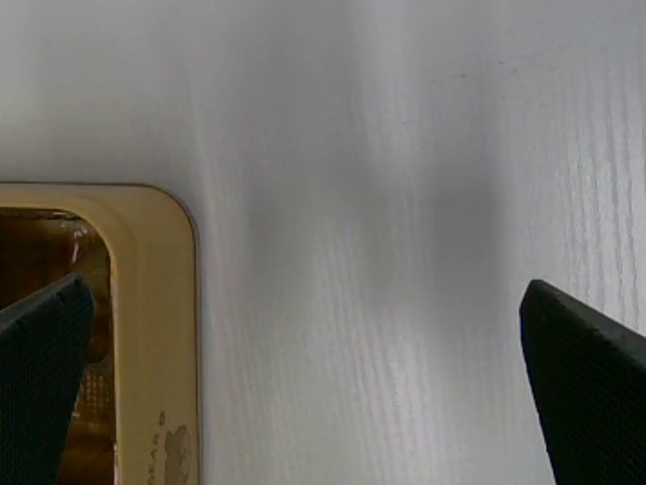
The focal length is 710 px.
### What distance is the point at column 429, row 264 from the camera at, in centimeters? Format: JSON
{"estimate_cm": 23.0}

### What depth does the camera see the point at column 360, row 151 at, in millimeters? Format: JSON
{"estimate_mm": 229}

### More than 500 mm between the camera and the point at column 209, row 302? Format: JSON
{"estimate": false}

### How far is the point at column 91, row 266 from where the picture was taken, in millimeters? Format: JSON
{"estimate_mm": 237}

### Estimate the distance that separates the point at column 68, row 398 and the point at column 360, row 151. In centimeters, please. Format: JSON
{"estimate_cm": 12.5}

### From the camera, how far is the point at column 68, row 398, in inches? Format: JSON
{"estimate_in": 5.4}

